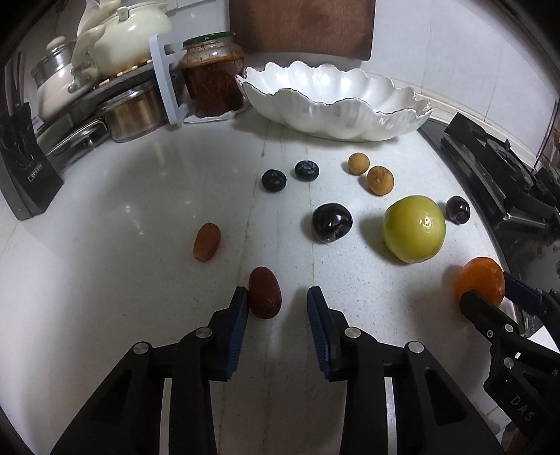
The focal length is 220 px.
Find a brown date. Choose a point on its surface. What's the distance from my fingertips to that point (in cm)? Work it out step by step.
Where the fingertips would meet: pixel (276, 293), depth ≈ 13.1 cm
Brown date: pixel (265, 292), depth ≈ 11.6 cm
Ahead = object depth − fingertip depth = 11.6 − 13.1 = -1.5 cm
Right of the fingertips ≈ -0.6 cm
Down from the fingertips ≈ -0.4 cm
Straight-line distance = √(ahead² + right² + down²) = √((-1.5)² + (-0.6)² + (-0.4)²) = 1.7 cm
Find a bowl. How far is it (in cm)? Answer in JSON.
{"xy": [336, 109], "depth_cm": 17.0}
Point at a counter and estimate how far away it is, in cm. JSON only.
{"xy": [140, 280], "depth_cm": 13.8}
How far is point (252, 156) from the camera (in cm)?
22.3
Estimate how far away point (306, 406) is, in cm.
8.9
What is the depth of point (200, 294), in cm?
13.2
